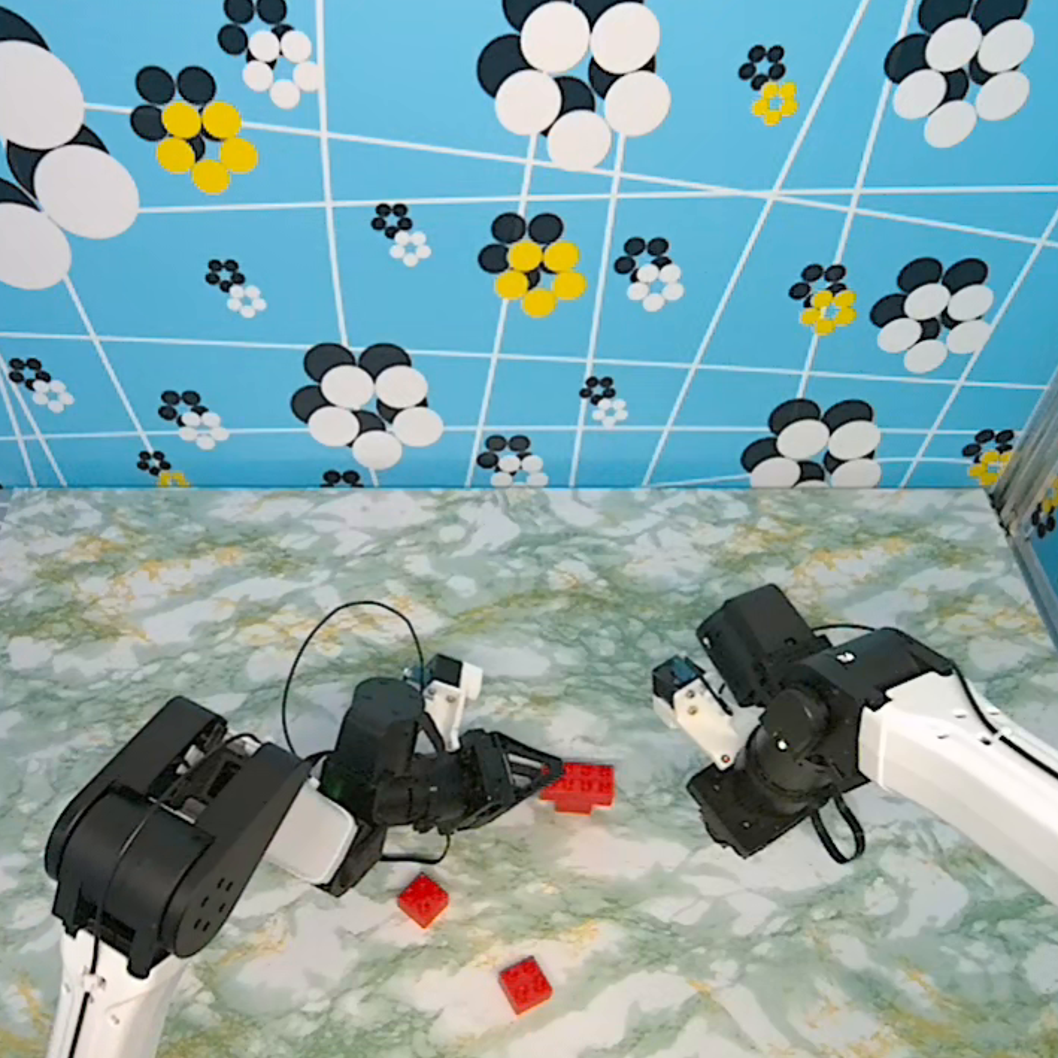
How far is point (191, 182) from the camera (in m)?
0.990
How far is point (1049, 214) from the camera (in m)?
1.001
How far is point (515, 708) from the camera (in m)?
1.056
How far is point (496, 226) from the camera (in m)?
1.021
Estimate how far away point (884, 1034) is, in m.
0.858
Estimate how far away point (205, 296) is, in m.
1.078
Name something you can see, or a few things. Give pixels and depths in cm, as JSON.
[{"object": "small red lego brick", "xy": [527, 988], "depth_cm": 86.3}, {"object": "red lego brick", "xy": [424, 899], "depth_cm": 91.3}]
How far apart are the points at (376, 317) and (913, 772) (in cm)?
70.8
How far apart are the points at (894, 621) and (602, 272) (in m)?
0.461
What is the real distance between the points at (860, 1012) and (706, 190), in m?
0.708
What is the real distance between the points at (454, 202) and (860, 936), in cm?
72.7
